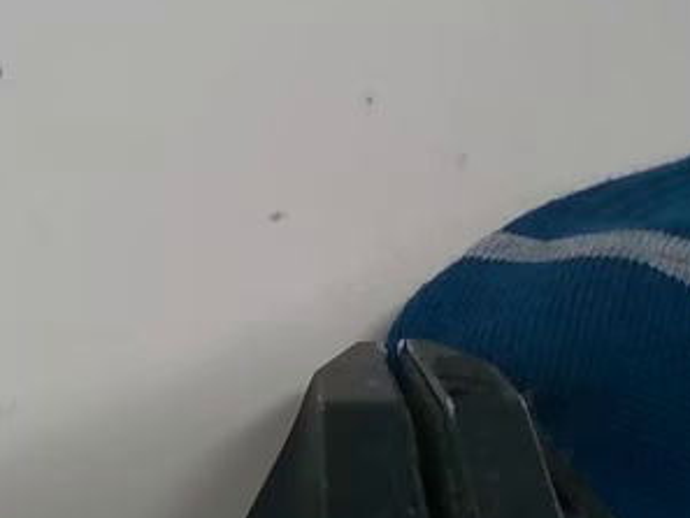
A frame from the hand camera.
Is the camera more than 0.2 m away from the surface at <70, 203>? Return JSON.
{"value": false}
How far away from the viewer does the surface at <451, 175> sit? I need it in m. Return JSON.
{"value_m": 0.135}
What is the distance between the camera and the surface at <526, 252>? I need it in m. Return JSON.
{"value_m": 0.117}
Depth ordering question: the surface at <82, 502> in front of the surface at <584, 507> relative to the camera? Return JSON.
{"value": false}
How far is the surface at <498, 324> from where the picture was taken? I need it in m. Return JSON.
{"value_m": 0.106}
